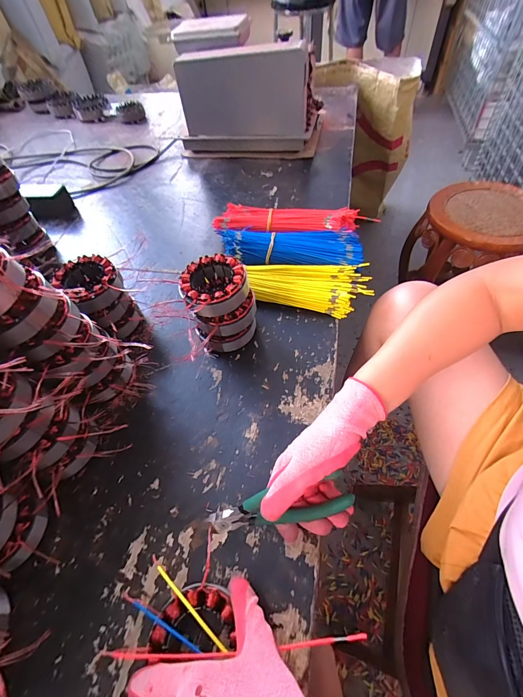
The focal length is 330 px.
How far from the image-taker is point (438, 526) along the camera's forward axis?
0.451 metres

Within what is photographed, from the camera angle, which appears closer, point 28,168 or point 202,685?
point 202,685

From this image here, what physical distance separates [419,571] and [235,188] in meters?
0.792

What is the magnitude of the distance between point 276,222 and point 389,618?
87.1 cm

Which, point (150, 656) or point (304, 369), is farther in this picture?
point (304, 369)

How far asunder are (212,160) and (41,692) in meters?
0.973

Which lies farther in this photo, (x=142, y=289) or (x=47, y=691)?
(x=142, y=289)

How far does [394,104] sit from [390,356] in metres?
1.072

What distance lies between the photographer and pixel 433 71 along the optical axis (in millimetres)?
1959

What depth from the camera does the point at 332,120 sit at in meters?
0.912

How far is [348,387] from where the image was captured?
1.040ft

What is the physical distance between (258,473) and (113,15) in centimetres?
269.4

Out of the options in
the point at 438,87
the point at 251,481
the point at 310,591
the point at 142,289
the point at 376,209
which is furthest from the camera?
the point at 438,87

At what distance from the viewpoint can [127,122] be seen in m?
1.021

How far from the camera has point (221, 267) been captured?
17.37 inches

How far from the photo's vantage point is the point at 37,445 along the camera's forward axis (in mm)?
351

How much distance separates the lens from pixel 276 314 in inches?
20.57

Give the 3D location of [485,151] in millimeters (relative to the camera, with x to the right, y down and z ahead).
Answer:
(913, -801, 1328)

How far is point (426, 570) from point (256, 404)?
335mm

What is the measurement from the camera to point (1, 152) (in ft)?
3.150

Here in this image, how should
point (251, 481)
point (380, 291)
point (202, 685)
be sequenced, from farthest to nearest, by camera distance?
point (380, 291)
point (251, 481)
point (202, 685)

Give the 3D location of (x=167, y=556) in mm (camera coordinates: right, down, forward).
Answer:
(-98, 218, 342)

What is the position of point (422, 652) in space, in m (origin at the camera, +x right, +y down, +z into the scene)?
(0.203, 0.383, 0.412)
